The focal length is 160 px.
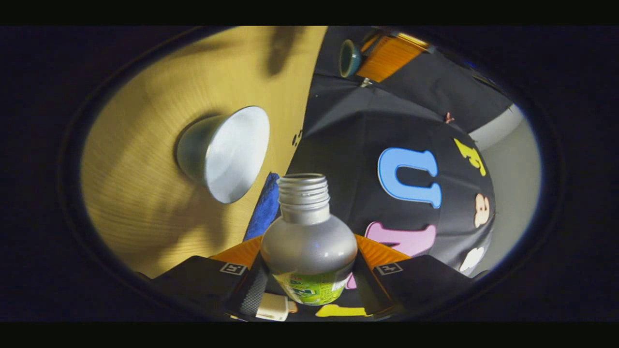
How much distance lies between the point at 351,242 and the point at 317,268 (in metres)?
0.031

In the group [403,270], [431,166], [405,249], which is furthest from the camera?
[431,166]

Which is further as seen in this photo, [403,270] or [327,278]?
[327,278]

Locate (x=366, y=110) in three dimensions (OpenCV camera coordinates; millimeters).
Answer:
(295, -432, 647)

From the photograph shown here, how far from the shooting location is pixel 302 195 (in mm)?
88

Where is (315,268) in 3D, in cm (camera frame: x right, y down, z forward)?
(0.6, 5.3, 8.3)

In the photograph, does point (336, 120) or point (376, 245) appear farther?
point (336, 120)

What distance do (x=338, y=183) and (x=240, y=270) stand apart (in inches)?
21.61

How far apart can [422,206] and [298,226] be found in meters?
0.584

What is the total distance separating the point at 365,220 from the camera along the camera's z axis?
49.3 centimetres

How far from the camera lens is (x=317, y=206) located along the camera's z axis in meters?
0.092

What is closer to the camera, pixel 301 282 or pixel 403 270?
pixel 403 270

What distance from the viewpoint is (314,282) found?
8.8 centimetres

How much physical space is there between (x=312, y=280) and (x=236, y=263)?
0.168 ft

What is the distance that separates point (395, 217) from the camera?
18.71 inches

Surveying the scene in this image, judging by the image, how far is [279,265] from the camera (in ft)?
0.291

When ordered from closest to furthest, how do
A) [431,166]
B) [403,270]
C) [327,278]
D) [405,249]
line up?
[403,270] < [327,278] < [405,249] < [431,166]

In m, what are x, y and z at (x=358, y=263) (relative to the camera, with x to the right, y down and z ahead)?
(0.038, 0.061, 0.099)

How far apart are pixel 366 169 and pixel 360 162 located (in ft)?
0.161

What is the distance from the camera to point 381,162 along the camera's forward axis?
598mm

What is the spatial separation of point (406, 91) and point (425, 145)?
0.334 metres

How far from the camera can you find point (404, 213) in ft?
1.560

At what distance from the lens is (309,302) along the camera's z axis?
0.109m
